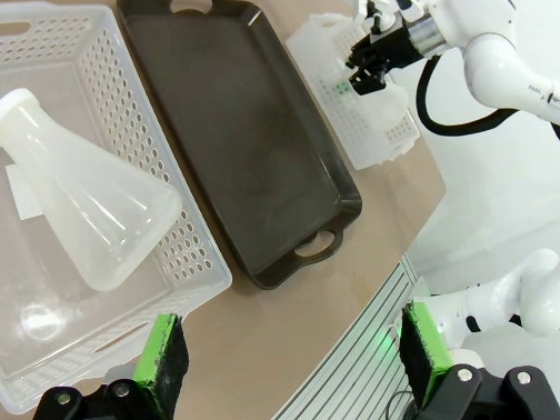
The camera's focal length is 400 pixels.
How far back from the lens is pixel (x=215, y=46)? 21.1 in or so.
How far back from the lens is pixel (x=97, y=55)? 13.7 in or so.
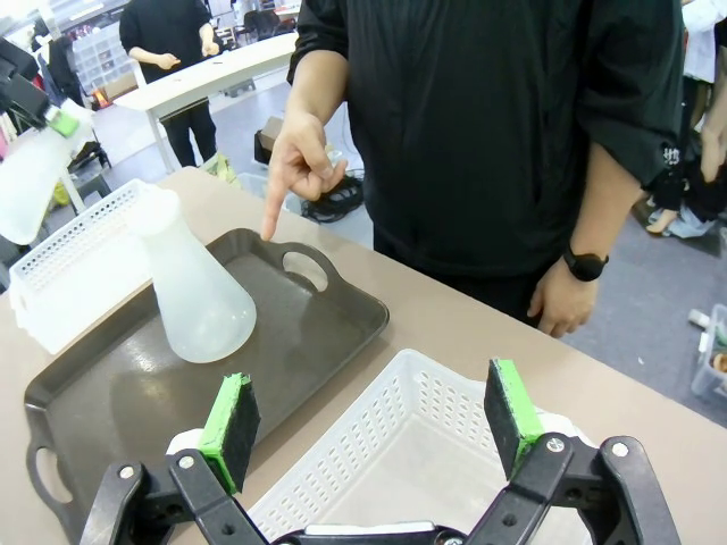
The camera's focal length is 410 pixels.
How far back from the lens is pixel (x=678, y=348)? 50.6 in or so.
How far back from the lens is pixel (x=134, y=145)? 137.9 in or so.
